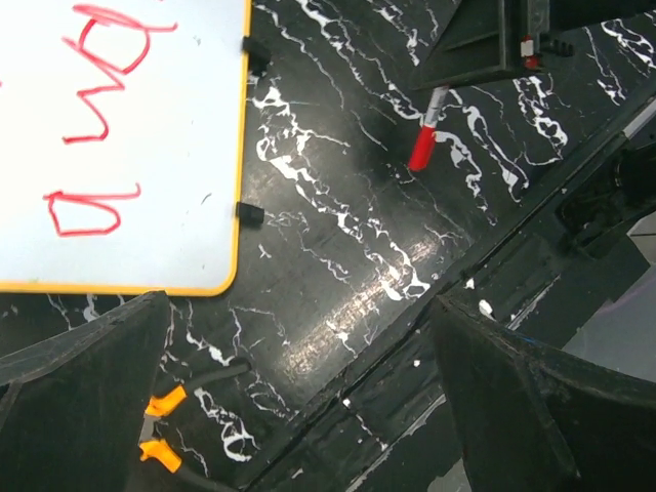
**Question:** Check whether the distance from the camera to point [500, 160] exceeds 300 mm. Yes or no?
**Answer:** Yes.

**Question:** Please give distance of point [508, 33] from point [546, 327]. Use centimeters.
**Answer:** 30.1 cm.

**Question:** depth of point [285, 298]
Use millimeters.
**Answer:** 410 mm.

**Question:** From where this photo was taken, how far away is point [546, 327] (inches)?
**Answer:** 18.2 in.

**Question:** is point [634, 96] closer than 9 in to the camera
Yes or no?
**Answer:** No.

